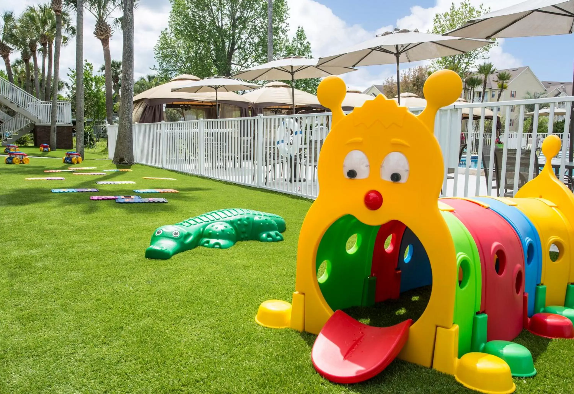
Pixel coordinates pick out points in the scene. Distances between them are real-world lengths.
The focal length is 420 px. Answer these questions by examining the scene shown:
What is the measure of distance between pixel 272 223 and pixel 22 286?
262cm

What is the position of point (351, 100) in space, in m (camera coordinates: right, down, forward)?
(3.11, -4.63, 20.22)

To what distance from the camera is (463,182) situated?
11602 mm

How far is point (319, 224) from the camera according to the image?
8.14ft

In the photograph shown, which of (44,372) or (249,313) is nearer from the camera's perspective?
(44,372)

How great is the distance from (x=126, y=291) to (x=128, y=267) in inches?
22.6

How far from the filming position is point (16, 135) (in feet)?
85.4

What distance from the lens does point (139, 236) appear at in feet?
15.8

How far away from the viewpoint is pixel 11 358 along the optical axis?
2.20 metres

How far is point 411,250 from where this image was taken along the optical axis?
360 centimetres

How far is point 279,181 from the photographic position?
9328 mm

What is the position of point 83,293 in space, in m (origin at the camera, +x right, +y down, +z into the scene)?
(-1.50, 0.71, 3.10)

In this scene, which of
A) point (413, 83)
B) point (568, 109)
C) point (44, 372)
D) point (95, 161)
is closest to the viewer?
point (44, 372)

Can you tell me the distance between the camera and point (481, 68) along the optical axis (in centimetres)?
3659

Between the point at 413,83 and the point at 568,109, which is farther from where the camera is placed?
the point at 413,83

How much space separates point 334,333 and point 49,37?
43.3 m

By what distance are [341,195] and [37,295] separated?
91.1 inches

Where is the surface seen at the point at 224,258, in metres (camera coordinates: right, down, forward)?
(-0.61, 0.61, 4.12)

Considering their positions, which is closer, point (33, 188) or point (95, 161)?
point (33, 188)

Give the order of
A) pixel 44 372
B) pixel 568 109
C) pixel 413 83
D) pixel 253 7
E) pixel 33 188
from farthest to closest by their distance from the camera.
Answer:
pixel 413 83 → pixel 253 7 → pixel 33 188 → pixel 568 109 → pixel 44 372

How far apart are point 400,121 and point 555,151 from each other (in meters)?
2.04

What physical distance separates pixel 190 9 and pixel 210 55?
13.4ft

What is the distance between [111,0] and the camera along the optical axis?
26.2m
